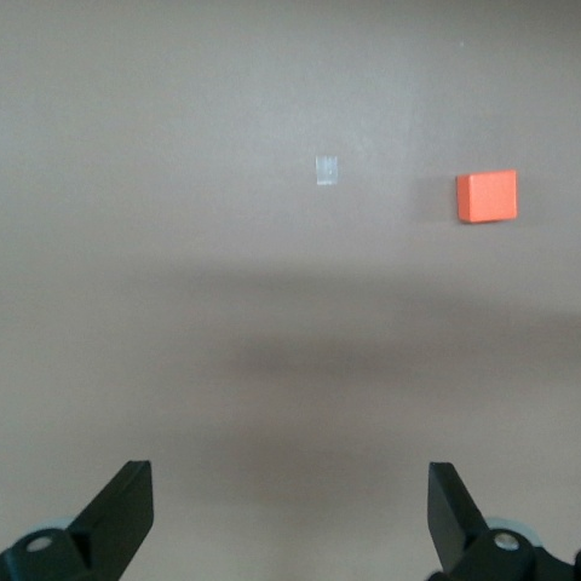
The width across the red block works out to 62 mm.
